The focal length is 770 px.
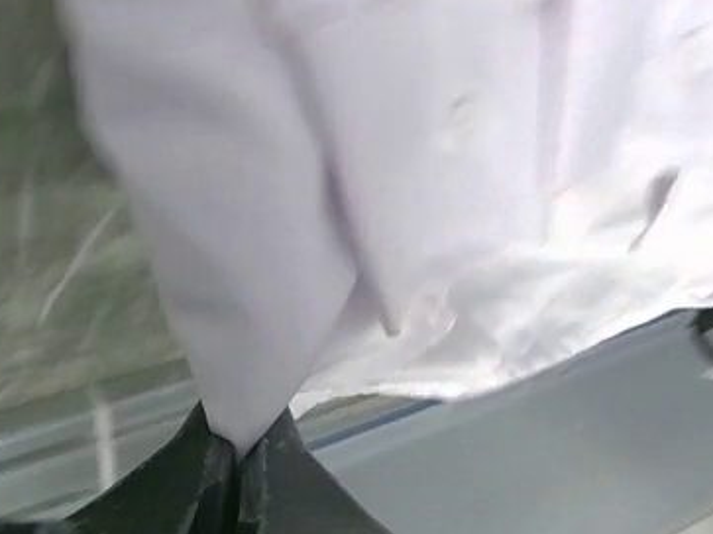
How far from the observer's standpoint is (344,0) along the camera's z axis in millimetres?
167

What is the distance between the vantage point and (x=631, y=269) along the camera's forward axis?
268mm

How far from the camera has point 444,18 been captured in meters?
0.183

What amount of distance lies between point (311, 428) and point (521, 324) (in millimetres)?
90

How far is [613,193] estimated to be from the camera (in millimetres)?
246

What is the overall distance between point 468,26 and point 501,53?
1.5cm

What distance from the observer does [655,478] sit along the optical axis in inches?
25.11

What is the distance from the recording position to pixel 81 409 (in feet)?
0.713

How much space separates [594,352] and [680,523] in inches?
23.57

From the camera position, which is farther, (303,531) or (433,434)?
(433,434)

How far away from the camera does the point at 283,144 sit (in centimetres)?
17.7

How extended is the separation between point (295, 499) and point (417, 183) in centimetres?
13.2

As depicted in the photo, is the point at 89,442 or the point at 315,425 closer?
the point at 89,442

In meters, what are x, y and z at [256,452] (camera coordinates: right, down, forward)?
(-0.014, 0.025, 0.102)

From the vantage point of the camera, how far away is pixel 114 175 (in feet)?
0.556

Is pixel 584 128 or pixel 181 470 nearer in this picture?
pixel 181 470

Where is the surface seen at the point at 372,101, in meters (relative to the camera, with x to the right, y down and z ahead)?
(0.003, -0.039, 0.186)

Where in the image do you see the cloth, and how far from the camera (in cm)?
(246, 181), 17.6 cm
